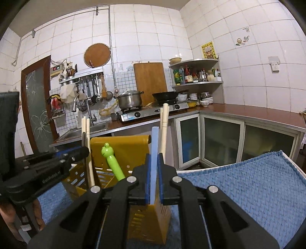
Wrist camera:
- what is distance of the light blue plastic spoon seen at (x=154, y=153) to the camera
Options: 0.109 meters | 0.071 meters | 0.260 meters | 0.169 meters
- 0.109 meters
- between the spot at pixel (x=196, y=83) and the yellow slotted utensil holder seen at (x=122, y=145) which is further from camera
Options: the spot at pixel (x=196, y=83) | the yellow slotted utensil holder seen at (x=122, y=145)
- the spot at pixel (x=196, y=83)
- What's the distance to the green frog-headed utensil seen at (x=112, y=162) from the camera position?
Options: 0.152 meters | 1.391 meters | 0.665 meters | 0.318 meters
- 0.152 meters
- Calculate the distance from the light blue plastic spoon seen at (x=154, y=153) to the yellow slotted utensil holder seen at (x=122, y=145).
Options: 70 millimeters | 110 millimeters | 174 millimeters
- 70 millimeters
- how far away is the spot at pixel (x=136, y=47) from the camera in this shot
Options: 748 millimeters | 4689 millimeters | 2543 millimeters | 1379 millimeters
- 1379 millimeters
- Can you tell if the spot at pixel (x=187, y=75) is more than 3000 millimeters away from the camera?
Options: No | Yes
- No
